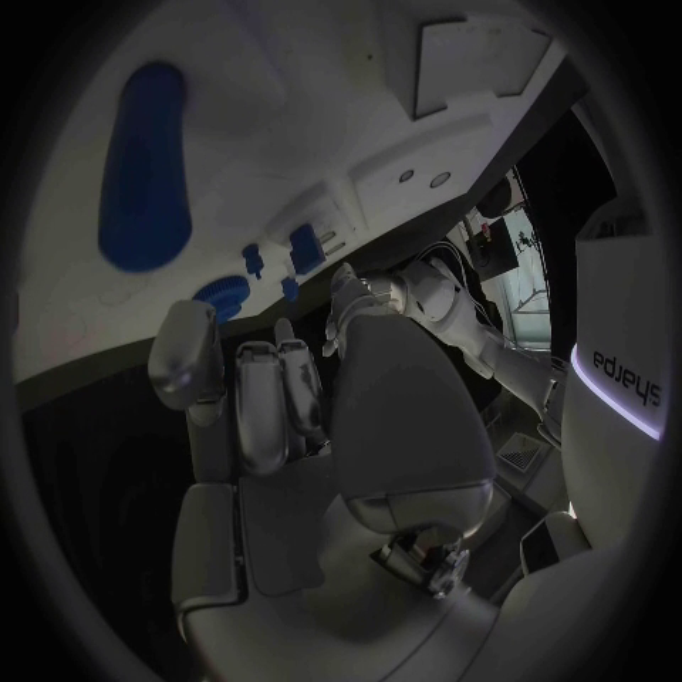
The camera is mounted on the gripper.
<question>Determine whether the spot at (435, 310) is positioned at a distance of less than 78 cm from the camera. True or false?</question>
<answer>true</answer>
<question>What distance is the spot at (398, 157) from the camera at?</question>
<answer>Roughly 10.3 cm.</answer>
<question>Find out if the spot at (310, 192) is farther than 6 cm from the camera
True or false?</question>
<answer>true</answer>
<question>Work out how far the spot at (355, 215) is from the camera's viewpoint.</question>
<answer>16.4 cm.</answer>
